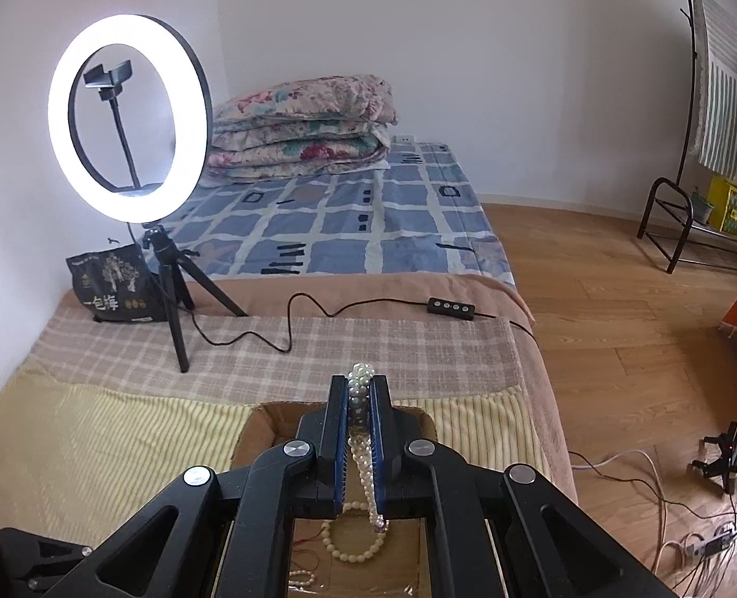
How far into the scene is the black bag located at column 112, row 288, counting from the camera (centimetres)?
44.8 centimeters
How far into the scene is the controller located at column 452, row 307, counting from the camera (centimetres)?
45.9 centimeters
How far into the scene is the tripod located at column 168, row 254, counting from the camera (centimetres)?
36.8 centimeters
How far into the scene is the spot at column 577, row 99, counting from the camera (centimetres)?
108.8 centimeters
